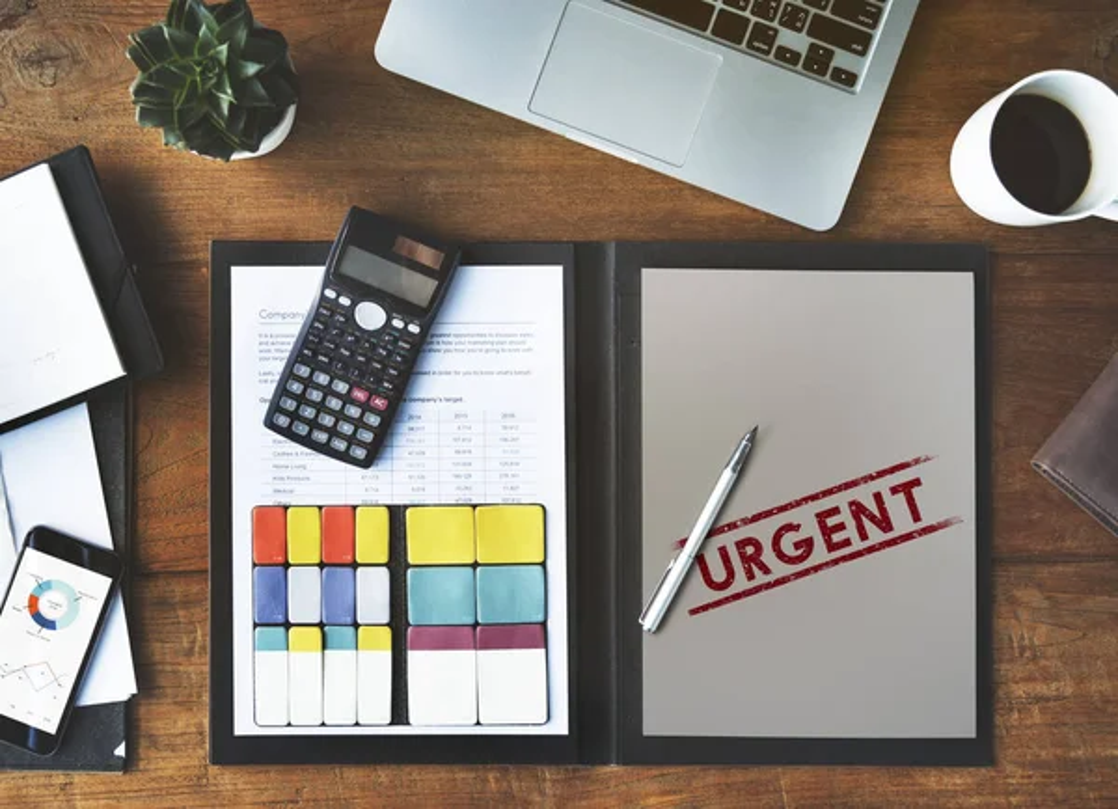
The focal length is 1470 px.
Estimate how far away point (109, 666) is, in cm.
92.9
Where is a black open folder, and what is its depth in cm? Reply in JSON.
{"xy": [602, 528], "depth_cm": 93.3}
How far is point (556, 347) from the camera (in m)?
0.932
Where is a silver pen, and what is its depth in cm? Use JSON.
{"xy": [695, 539], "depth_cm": 92.3}
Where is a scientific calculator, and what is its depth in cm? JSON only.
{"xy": [362, 338], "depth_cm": 91.9}
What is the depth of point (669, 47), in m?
0.910
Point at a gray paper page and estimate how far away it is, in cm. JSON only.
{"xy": [824, 498], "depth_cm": 92.6}
